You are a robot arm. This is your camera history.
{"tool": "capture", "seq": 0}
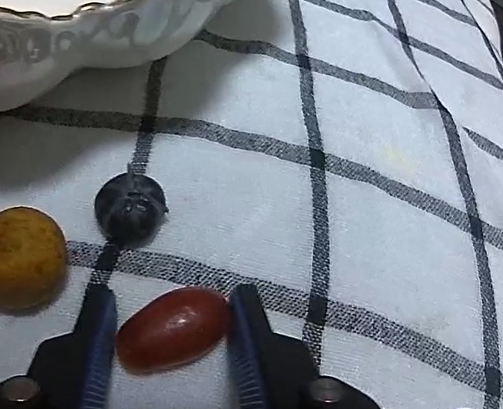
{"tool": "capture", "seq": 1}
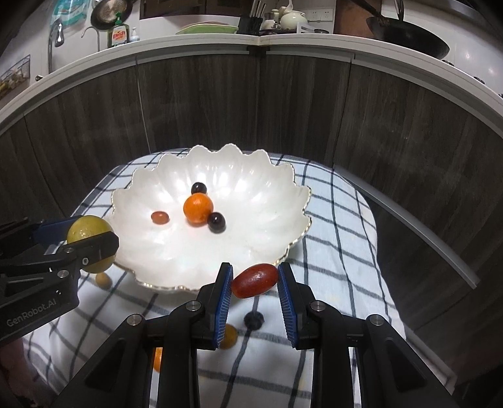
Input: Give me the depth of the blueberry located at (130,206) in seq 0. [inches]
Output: 5.2 in from the camera.
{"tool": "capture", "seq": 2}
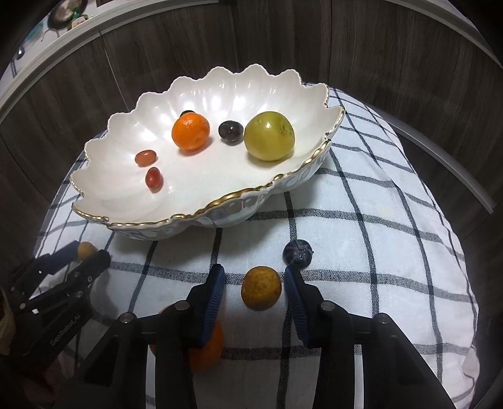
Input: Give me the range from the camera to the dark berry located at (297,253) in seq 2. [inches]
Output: Close to 5.0 in.
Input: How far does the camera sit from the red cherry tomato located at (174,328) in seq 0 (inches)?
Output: Approximately 4.5 in.
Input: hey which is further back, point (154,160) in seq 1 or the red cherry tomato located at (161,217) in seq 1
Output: Point (154,160) in seq 1 is further.
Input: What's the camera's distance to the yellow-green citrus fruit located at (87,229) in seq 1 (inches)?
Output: Approximately 4.4 in.
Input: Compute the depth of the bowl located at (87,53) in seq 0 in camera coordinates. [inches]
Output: Depth: 4.8 in.
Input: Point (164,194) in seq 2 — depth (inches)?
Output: The depth is 7.0 in.
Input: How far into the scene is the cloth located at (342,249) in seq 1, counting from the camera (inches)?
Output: Approximately 10.3 in.
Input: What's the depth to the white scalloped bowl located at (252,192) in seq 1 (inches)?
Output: Around 13.4 in.
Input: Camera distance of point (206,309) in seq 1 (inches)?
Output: 2.8 in from the camera.
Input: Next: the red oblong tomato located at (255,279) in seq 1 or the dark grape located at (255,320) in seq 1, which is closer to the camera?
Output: That would be the red oblong tomato.
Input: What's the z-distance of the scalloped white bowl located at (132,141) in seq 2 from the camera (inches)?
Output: Close to 8.5 in.
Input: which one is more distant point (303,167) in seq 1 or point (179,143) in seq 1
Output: point (179,143) in seq 1
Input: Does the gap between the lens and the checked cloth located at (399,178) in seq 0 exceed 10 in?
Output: no
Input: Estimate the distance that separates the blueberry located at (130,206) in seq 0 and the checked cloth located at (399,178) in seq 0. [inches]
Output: I'd say 3.6 in.
